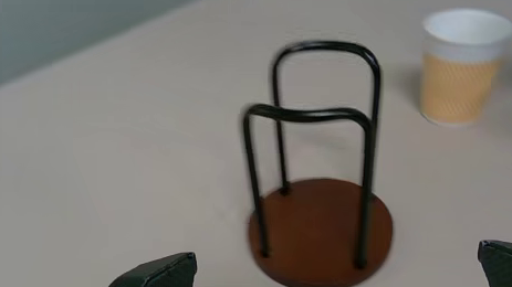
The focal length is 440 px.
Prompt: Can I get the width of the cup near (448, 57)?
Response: 5.9 centimeters

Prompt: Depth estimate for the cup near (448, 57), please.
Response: 35.5 centimeters

